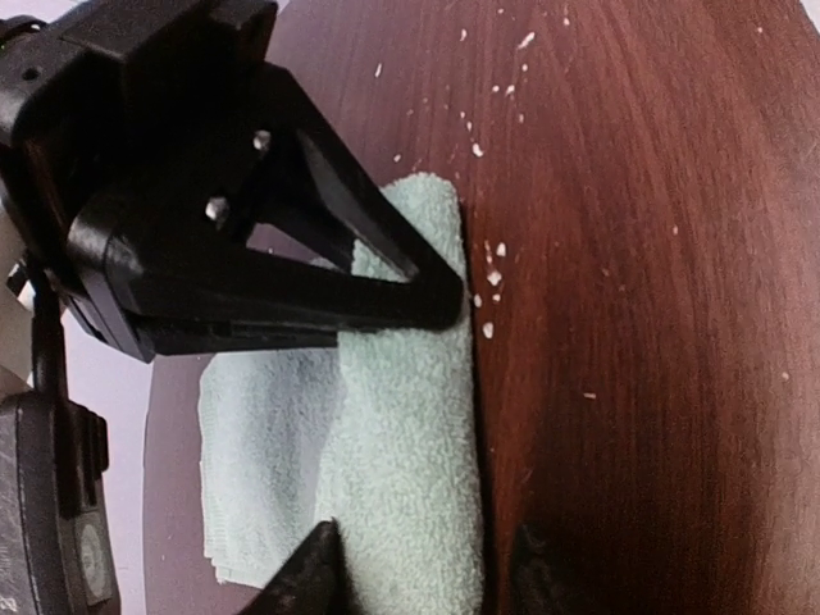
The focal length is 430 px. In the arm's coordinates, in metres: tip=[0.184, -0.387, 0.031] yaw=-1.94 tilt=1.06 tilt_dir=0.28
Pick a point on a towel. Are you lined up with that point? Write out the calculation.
Towel: pixel (354, 432)
Where the gripper would land if lowered vertically: (426, 543)
Gap right in the picture ≈ -0.015 m
Gap up in the picture ≈ 0.027 m
Picture right, in the arm's axes = (cos(yaw), sin(yaw)) = (cos(-1.94), sin(-1.94)) = (-0.361, -0.933)
Picture up, in the arm's axes = (-sin(yaw), cos(yaw)) = (0.933, -0.361)
Move = gap right × picture right + gap up × picture up = -0.015 × (-0.361, -0.933) + 0.027 × (0.933, -0.361) = (0.031, 0.004) m
Target = tip + move = (0.184, -0.387) + (0.031, 0.004) = (0.215, -0.383) m
Distance to move = √(0.031² + 0.004²) = 0.031 m
Lined up (within 0.02 m)? 0.031 ≥ 0.02, so no
